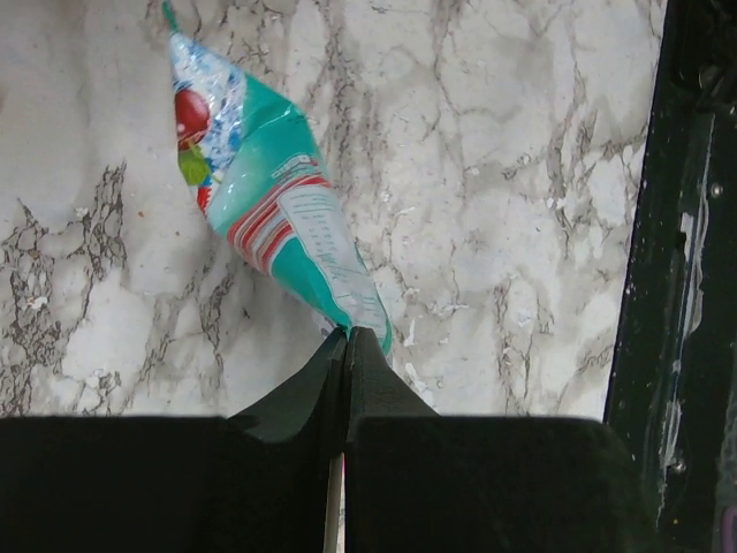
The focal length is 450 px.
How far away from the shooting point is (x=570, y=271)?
13.89 inches

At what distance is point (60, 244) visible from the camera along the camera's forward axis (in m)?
0.25

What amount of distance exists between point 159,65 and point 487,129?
22.6 cm

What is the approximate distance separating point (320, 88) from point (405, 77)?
0.206 feet

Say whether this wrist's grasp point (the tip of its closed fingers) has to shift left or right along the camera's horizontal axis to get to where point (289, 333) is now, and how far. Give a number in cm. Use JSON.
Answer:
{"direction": "left", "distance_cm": 4.6}

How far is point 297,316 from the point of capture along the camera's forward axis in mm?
291

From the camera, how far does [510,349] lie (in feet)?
1.10

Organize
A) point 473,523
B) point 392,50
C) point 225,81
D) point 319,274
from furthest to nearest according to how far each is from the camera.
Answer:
point 392,50
point 225,81
point 319,274
point 473,523

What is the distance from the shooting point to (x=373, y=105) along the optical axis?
1.021 ft

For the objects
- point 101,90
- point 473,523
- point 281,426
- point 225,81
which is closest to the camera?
point 473,523

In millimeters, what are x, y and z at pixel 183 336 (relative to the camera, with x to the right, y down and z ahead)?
(-114, 33, 271)

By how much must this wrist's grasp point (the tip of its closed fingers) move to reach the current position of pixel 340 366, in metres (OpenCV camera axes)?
(-0.001, 0.002, -0.041)

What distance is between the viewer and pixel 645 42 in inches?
15.13

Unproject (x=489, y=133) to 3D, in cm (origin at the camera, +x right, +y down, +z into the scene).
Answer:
(8.8, -11.2, 33.7)

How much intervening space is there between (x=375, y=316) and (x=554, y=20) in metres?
0.34

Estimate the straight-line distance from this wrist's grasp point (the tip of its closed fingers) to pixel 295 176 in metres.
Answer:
0.06

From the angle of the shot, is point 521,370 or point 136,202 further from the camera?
point 521,370

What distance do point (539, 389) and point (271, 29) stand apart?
0.32 metres

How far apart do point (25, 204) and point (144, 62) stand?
0.352ft

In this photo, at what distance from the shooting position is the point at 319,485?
0.06 metres

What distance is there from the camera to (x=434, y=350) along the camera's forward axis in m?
0.32

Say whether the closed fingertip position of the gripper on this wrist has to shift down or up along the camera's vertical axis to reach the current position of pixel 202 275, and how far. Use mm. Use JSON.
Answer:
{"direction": "up", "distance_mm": 23}

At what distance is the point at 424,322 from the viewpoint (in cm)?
31.6

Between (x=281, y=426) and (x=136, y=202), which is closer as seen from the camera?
(x=281, y=426)

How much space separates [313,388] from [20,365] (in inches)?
9.44

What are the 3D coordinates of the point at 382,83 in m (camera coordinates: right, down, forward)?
(0.007, -0.139, 0.314)

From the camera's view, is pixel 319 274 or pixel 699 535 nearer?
pixel 319 274
